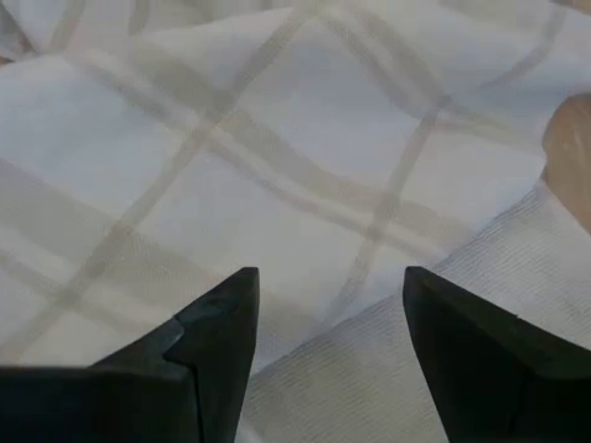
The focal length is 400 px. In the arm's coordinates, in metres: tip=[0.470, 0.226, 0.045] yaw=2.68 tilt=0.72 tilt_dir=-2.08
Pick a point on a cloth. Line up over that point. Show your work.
Cloth: at (301, 140)
Spot straight below the gripper: (321, 308)
Offset right in the image: about -0.007 m
Offset up in the image: about 0.068 m
Image right, in the arm's axes = (cos(yaw), sin(yaw)) = (cos(2.68), sin(2.68)) = (-0.895, 0.445)
Image up, in the arm's axes = (-sin(yaw), cos(yaw)) = (-0.445, -0.895)
Move = offset right * image right + offset up * image up = -0.007 * (-0.895, 0.445) + 0.068 * (-0.445, -0.895) = (-0.024, -0.064) m
New position = tip + move = (0.470, 0.226) + (-0.024, -0.064) = (0.446, 0.162) m
Distance to move = sqrt((-0.024)^2 + (-0.064)^2) = 0.068 m
Lined up before the move (within 0.02 m)? 0.068 >= 0.02, so no
